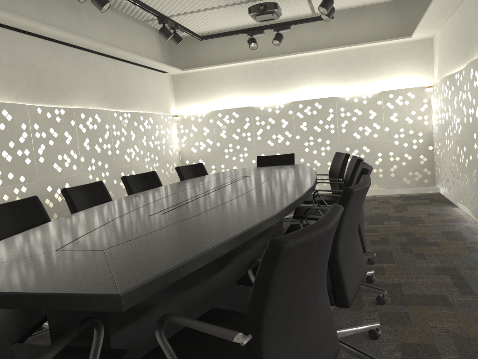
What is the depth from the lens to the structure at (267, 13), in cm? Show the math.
Edge pixels: (248, 13), (281, 9)
True size parallel to the image plane ≈ 37.0 cm
Size in the image = √((281 - 248)² + (13 - 9)²) = 33 px
Focal length ≈ 410 px
Depth = focal length · true size / size in the image = 410 · 37.0 / 33 = 459.7 cm
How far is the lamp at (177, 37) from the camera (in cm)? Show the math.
Edge pixels: (180, 27), (176, 45)
True size parallel to the image plane ≈ 18.2 cm
Size in the image = √((180 - 176)² + (45 - 27)²) = 18 px
Depth = focal length · true size / size in the image = 410 · 18.2 / 18 = 414.6 cm
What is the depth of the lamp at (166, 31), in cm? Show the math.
Edge pixels: (167, 18), (167, 41)
True size parallel to the image plane ≈ 20.4 cm
Size in the image = 41 - 18 = 23 px
Depth = focal length · true size / size in the image = 410 · 20.4 / 23 = 363.7 cm
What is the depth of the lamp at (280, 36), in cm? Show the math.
Edge pixels: (289, 25), (274, 45)
True size parallel to the image plane ≈ 26.1 cm
Size in the image = √((289 - 274)² + (45 - 25)²) = 25 px
Depth = focal length · true size / size in the image = 410 · 26.1 / 25 = 428.0 cm
